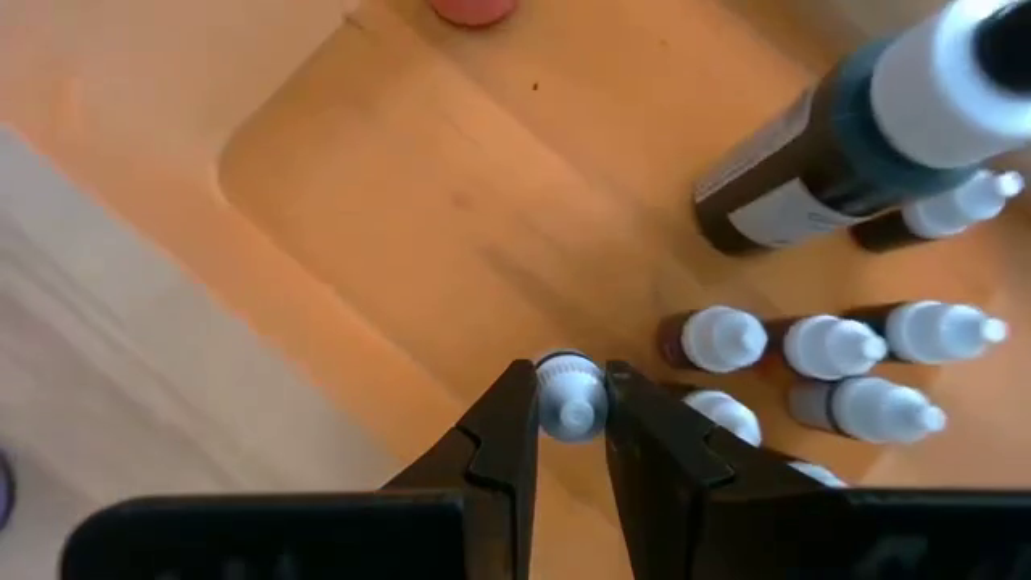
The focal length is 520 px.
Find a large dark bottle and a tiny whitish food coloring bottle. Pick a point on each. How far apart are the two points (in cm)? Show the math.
Large dark bottle: pixel (862, 137), depth ≈ 9.6 cm
Tiny whitish food coloring bottle: pixel (567, 411), depth ≈ 9.6 cm
Gap in the image plane ≈ 7.5 cm
Depth gap = 9.6 - 9.6 = 0.0 cm
Total distance = sqrt(gap in the image plane^2 + depth gap^2) = sqrt(7.5^2 + 0.0^2) = 7.5 cm
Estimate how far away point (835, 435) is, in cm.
17.0
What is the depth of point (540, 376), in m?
0.102
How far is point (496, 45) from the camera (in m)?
0.177
